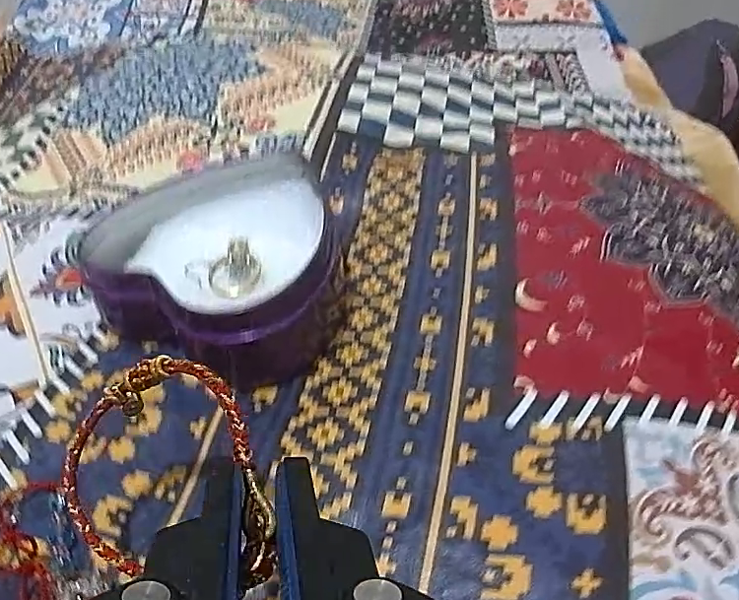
Between the spot at column 164, row 581 and the spot at column 414, row 10, the object deeper in the scene is the spot at column 414, row 10.
From the lens, the spot at column 671, row 366 is about 19 centimetres away.
The camera is separated from the spot at column 497, row 410 by 18 centimetres.
The distance from the camera to the spot at column 1, row 432 is 18 centimetres.
The depth of the spot at column 509, row 201 is 26 centimetres.
The spot at column 84, row 42 lies at roughly 55 centimetres from the camera.
